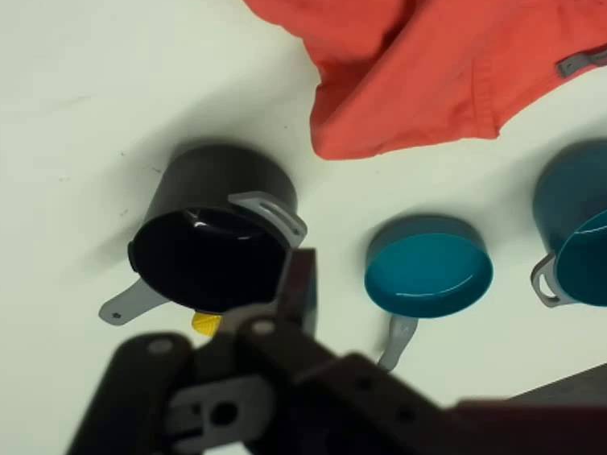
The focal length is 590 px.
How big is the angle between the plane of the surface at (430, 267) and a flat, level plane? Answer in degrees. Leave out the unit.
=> 4
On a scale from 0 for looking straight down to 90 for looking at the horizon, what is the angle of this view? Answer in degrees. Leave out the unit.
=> 43
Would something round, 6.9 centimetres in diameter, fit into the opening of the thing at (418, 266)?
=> Yes.
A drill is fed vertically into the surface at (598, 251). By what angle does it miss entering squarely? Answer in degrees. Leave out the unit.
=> 71
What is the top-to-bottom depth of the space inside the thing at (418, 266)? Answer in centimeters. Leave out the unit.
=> 1.9
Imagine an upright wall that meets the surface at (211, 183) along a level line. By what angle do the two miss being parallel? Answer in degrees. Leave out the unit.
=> 7
